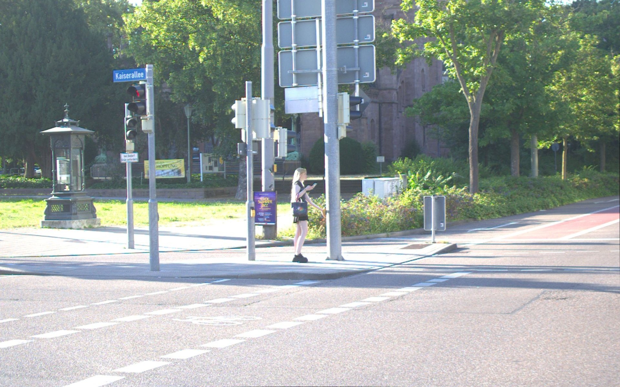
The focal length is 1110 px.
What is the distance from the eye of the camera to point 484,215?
3846 cm

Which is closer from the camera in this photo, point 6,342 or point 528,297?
point 6,342

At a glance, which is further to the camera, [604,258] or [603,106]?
[603,106]

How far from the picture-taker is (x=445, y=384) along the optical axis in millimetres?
8131

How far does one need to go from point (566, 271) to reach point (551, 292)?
11.5ft

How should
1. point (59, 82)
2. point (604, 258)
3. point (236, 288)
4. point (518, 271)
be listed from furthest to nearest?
point (59, 82) > point (604, 258) > point (518, 271) > point (236, 288)

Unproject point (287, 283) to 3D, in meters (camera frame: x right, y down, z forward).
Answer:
(-0.31, 1.42, 16.66)

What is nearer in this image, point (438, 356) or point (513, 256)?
point (438, 356)

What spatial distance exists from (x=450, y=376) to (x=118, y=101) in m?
58.6

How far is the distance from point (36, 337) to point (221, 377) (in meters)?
2.89

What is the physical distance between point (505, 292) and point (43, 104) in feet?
166

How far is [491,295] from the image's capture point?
14.5m

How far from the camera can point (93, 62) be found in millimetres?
65046

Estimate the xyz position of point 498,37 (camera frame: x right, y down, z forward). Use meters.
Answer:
(7.20, -5.71, 41.81)

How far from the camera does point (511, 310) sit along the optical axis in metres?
12.7

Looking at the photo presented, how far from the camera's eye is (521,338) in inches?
411

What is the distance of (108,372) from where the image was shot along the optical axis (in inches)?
342

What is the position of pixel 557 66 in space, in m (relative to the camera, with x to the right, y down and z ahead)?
(11.32, -5.54, 50.15)

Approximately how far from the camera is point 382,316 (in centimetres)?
1227

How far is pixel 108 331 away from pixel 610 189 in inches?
2117

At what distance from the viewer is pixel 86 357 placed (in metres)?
9.48

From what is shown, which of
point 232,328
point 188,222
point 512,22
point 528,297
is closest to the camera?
point 232,328

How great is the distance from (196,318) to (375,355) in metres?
3.30
